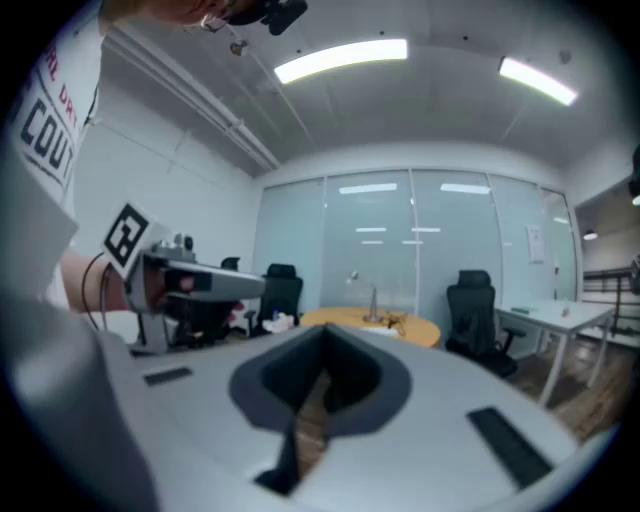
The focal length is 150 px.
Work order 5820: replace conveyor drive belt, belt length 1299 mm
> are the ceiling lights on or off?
The ceiling lights are on.
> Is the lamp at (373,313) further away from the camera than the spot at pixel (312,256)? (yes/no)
no
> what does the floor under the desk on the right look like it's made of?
It looks like wood or wood-effect planks.
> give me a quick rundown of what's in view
It's a fisheye view of a white-walled office with frosted glass panels, black office chairs, a round wooden-topped table and a white desk. A person in a white printed top is on the left, next to a device with a square black-and-white marker on it. Grey gripper hardware fills the foreground.
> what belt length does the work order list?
The listed belt length is 1299 mm.
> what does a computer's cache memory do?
It keeps frequently used data close to the processor so it can be accessed faster.
